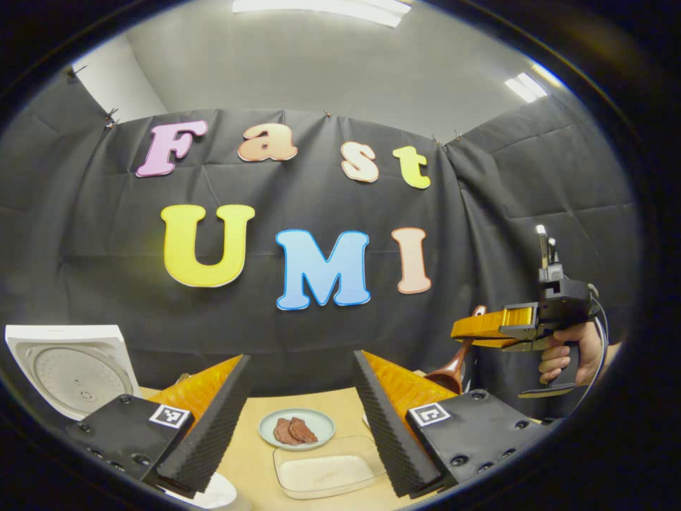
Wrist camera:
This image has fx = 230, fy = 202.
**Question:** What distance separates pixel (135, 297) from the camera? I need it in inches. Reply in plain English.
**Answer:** The range from the camera to pixel (135, 297) is 22.3in.

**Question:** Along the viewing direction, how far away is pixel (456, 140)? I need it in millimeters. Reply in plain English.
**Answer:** Measured from the camera, pixel (456, 140) is 1071mm away.

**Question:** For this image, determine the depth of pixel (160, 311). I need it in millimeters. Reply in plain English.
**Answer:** From the lens, pixel (160, 311) is about 599mm away.

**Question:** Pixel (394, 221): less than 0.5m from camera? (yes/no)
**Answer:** no

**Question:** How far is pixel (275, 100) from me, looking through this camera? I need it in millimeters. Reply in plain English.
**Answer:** Pixel (275, 100) sits 1901mm from the camera.

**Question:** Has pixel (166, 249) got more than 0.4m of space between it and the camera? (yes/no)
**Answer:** yes

